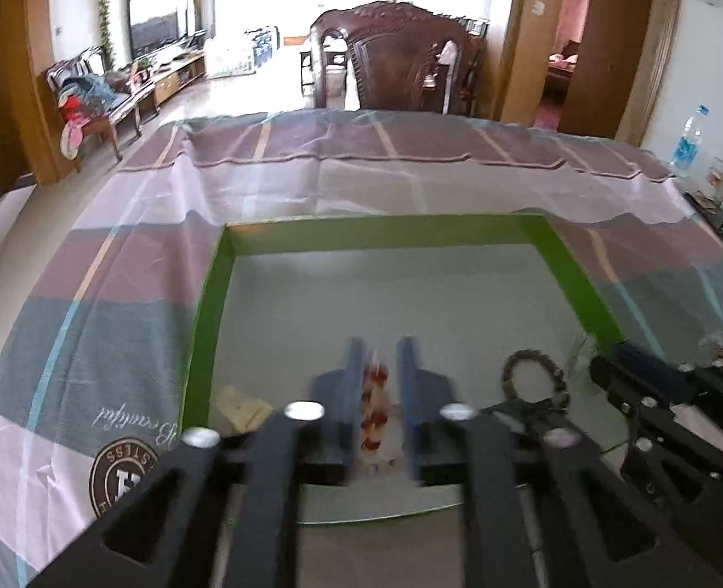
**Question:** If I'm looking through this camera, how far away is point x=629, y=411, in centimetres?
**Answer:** 11.5 centimetres

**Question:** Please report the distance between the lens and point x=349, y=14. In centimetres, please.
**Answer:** 66.6 centimetres

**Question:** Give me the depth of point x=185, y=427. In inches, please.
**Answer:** 5.8 inches

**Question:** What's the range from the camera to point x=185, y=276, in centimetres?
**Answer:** 30.4 centimetres

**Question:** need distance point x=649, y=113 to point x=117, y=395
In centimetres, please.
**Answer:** 152.0 centimetres

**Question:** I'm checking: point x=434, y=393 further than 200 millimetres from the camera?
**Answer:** nope

